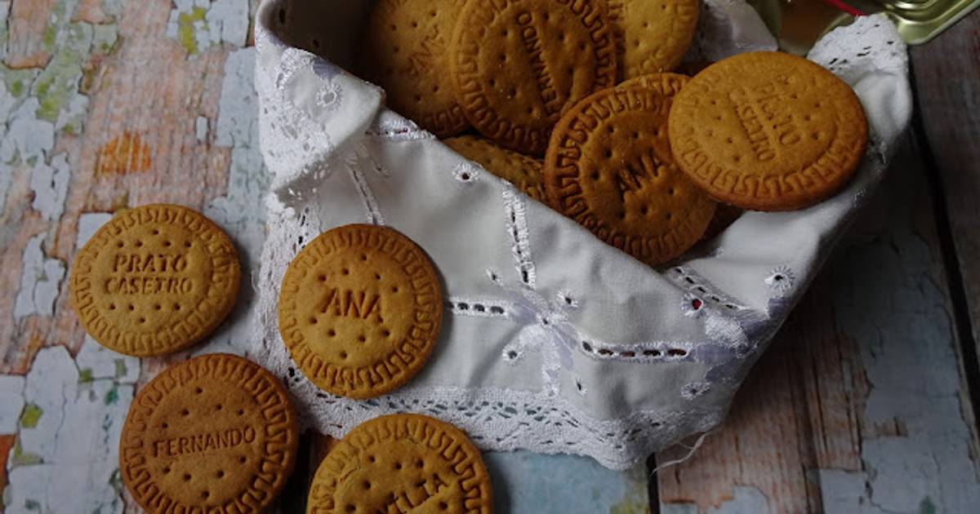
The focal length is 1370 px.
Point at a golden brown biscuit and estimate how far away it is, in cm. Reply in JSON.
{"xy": [768, 130], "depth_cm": 45.3}
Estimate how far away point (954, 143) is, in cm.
54.1
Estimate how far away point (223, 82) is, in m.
0.561
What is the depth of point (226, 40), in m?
0.570
